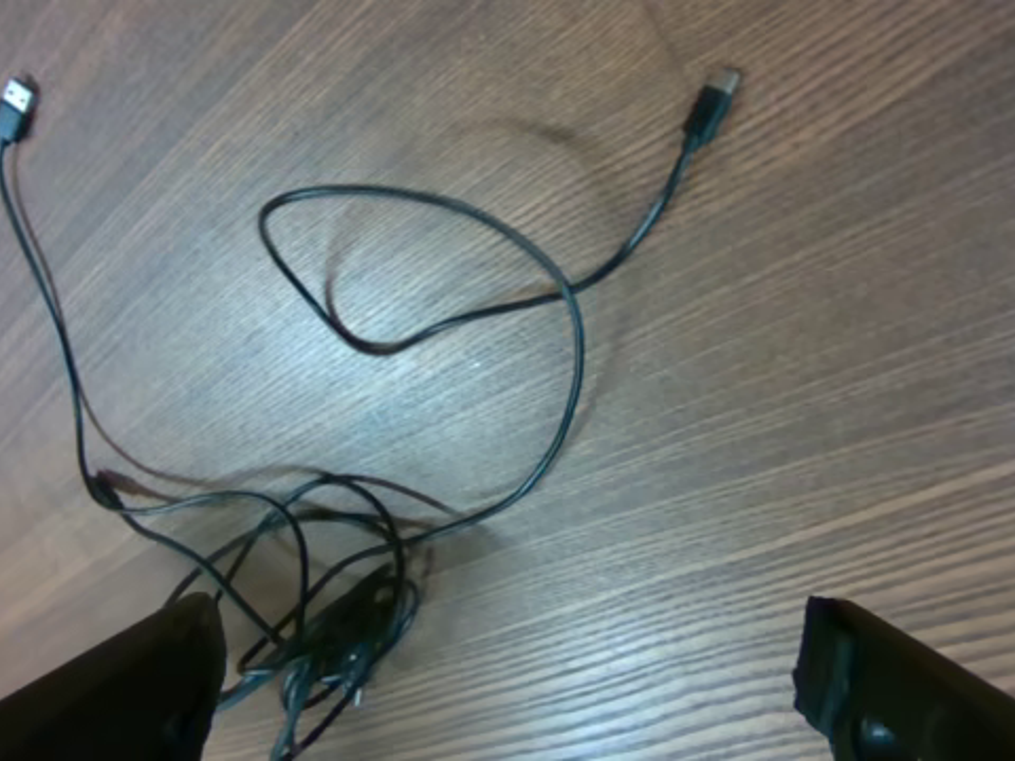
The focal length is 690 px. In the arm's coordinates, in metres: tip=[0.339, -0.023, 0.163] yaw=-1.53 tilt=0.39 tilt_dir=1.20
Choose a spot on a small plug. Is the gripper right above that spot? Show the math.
Small plug: at (720, 91)
Going straight down, the gripper lands at: (691, 353)
Gap right in the image ≈ 0.003 m
Gap up in the image ≈ 0.089 m
Image right, in the arm's axes = (cos(yaw), sin(yaw)) = (cos(-1.53), sin(-1.53)) = (0.041, -0.999)
Image up, in the arm's axes = (-sin(yaw), cos(yaw)) = (0.999, 0.041)
Move = gap right × image right + gap up × image up = 0.003 × (0.041, -0.999) + 0.089 × (0.999, 0.041) = (0.089, 0.001) m
Target = tip + move = (0.339, -0.023) + (0.089, 0.001) = (0.428, -0.022) m
Length of the move = √(0.089² + 0.001²) = 0.089 m
Lined up (within 0.02 m)? 0.089 ≥ 0.02, so no
